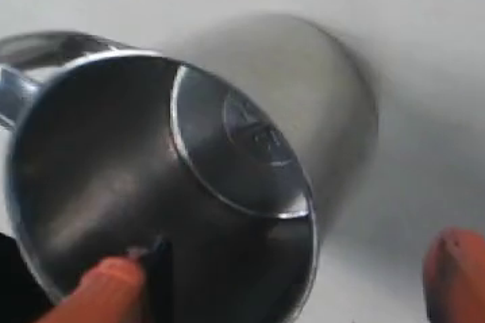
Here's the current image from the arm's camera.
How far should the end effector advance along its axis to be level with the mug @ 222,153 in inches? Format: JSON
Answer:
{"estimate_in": 4.7}
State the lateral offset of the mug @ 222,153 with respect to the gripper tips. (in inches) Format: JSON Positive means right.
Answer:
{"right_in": -1.2}
